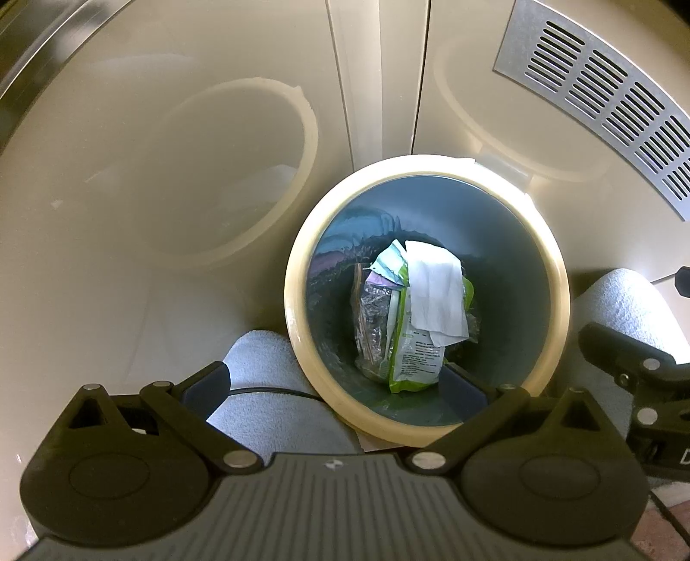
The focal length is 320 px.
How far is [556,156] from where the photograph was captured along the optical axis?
23.7cm

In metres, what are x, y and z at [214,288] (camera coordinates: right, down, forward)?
(-0.102, 0.001, 0.254)

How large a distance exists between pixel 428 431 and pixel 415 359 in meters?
0.16

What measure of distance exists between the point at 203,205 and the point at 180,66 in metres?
0.09

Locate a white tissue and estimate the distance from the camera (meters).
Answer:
(436, 289), 0.443 meters

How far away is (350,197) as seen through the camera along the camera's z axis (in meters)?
0.31

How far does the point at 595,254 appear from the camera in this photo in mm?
301

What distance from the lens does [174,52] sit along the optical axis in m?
0.10

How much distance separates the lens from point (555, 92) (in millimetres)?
177

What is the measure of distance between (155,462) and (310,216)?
278mm

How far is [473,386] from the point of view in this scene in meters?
0.11

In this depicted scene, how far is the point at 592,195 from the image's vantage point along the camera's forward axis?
0.784 feet

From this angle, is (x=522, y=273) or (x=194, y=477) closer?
(x=194, y=477)

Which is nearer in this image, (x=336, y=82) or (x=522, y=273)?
(x=336, y=82)

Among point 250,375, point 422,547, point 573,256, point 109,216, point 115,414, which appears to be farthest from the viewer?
point 573,256

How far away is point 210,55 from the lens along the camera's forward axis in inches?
4.50

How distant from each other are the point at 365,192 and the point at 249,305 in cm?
17.0

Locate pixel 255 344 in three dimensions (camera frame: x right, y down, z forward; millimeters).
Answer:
(-85, 59, 323)
